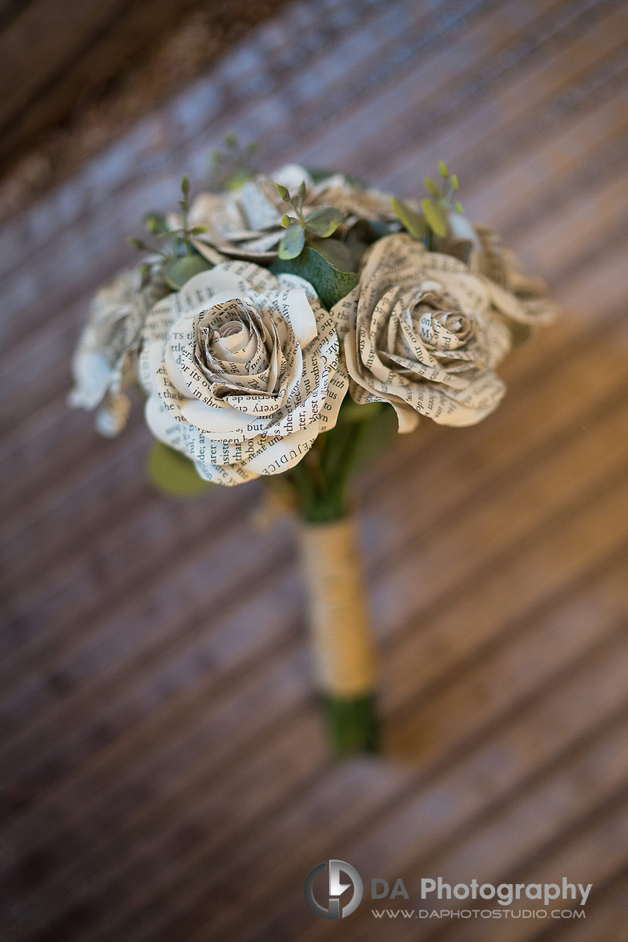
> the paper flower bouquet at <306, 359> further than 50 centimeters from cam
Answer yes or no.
No
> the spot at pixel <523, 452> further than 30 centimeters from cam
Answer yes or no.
Yes
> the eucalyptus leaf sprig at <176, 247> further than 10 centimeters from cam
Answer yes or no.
Yes
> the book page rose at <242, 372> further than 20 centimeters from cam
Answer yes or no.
Yes
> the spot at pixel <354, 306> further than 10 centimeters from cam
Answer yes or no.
Yes
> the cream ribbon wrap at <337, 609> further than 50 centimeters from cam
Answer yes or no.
No
